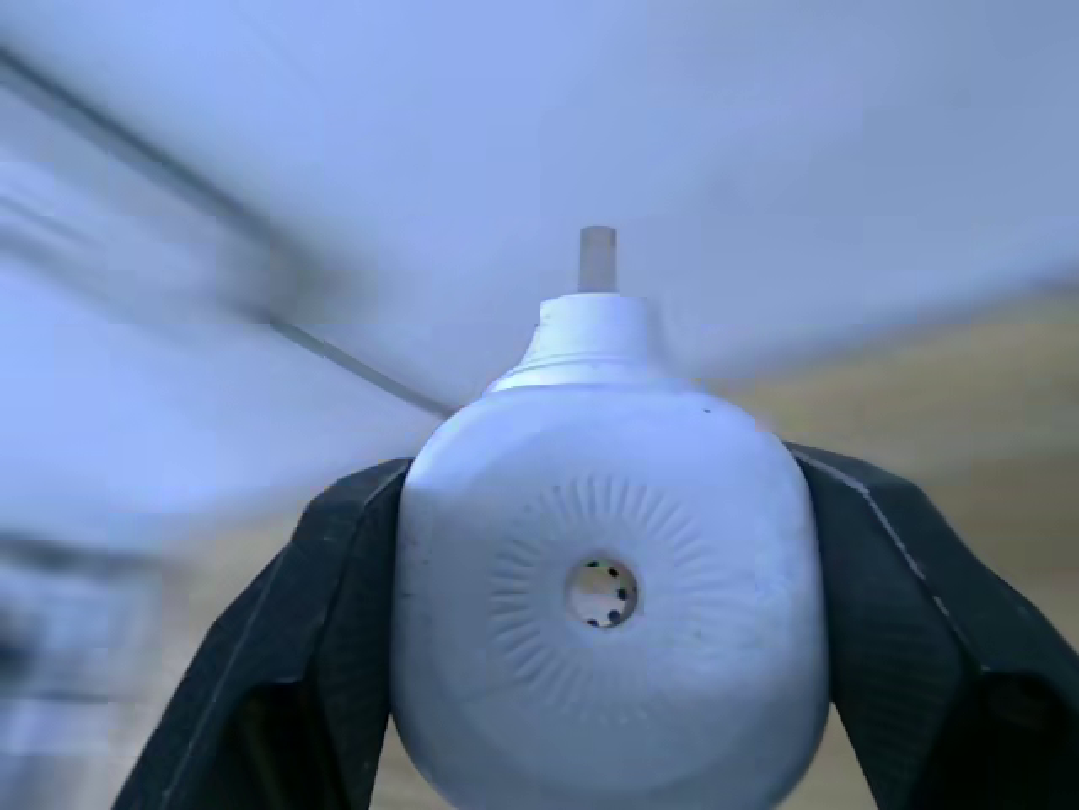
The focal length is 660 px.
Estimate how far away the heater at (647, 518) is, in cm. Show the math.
True size ~ 5.2 cm
Opposite edges: (400, 518), (813, 518)
Apparent size = 813 - 400 = 413 px
Depth = focal length * true size / apparent size = 660 * 5.2 / 413 = 8.3 cm
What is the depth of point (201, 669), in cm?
6.0
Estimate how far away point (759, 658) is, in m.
0.074
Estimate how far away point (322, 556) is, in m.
0.068
